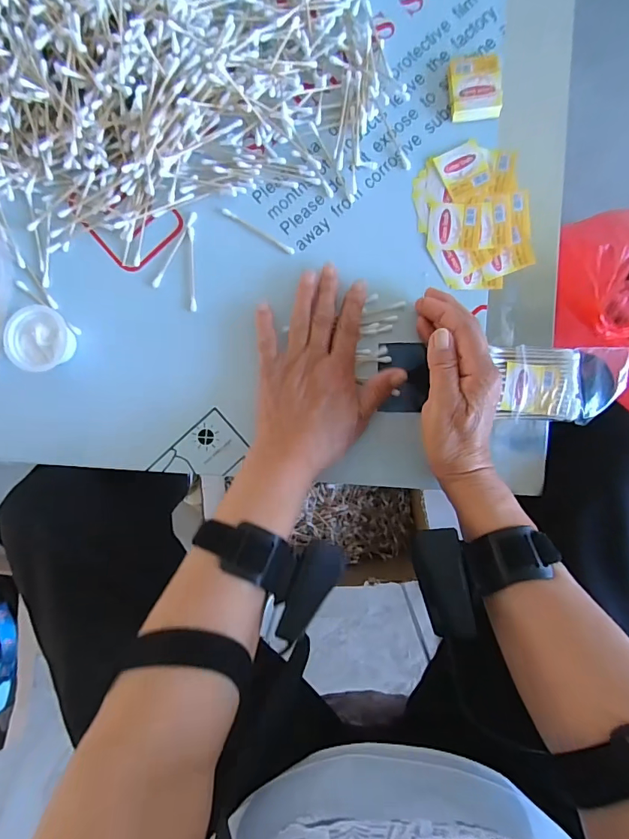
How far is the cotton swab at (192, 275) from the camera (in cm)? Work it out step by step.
Edges: (192, 227), (193, 312)
Actual size ≈ 7.6 cm
Size in pixels = √((193 − 192)² + (312 − 227)²) = 85 px
Focal length ≈ 440 px
Depth = focal length × actual size ÷ size in pixels = 440 × 7.6 ÷ 85 = 39.3 cm
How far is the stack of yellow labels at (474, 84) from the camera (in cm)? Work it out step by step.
Edges: (475, 55), (475, 121)
Actual size ≈ 5.6 cm
Size in pixels = 121 − 55 = 66 px
Depth = focal length × actual size ÷ size in pixels = 440 × 5.6 ÷ 66 = 37.3 cm
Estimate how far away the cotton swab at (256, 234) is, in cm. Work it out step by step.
Edges: (220, 209), (293, 254)
Actual size ≈ 7.5 cm
Size in pixels = √((293 − 220)² + (254 − 209)²) = 86 px
Depth = focal length × actual size ÷ size in pixels = 440 × 7.5 ÷ 86 = 38.4 cm
